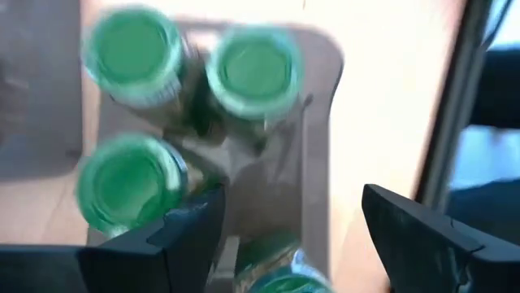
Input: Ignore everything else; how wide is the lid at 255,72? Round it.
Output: about 4 centimeters
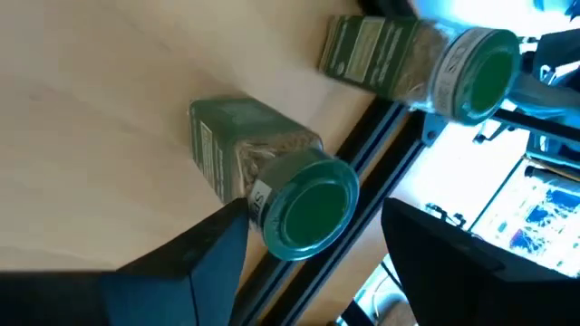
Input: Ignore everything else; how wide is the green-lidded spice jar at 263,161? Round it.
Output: about 4 centimeters
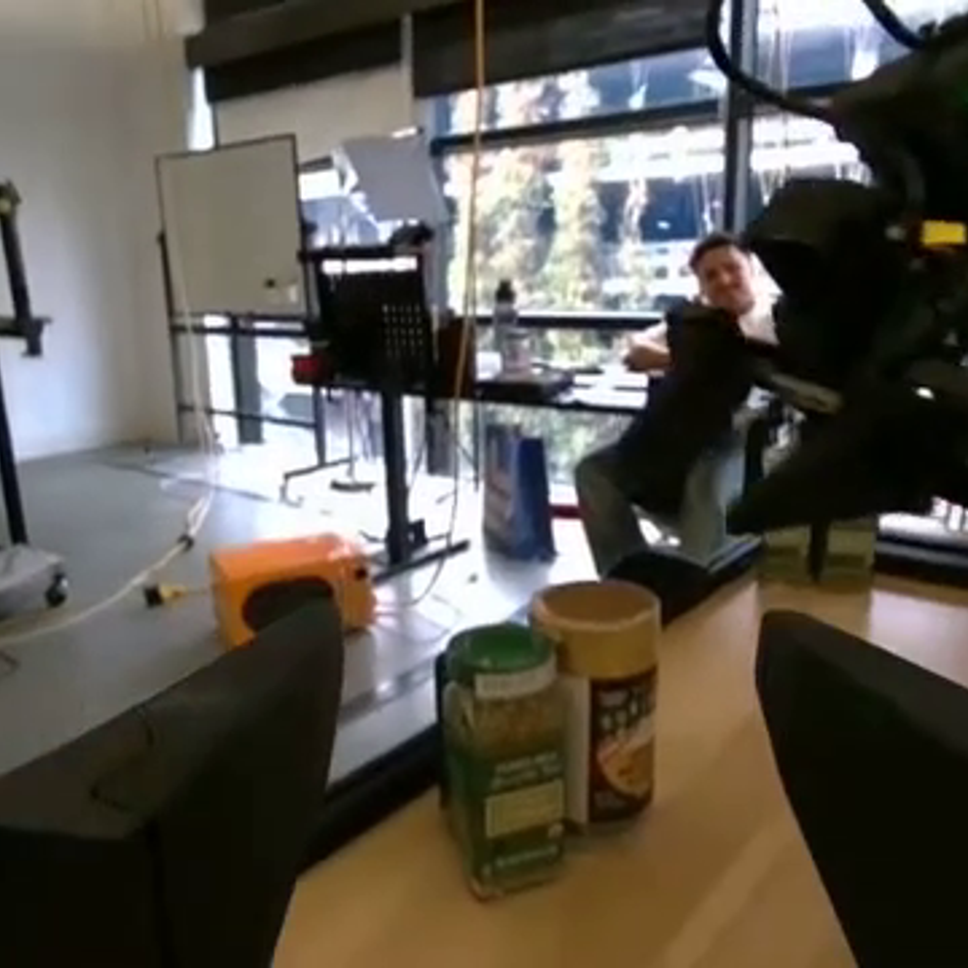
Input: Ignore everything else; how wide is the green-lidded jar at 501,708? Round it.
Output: about 5 centimeters
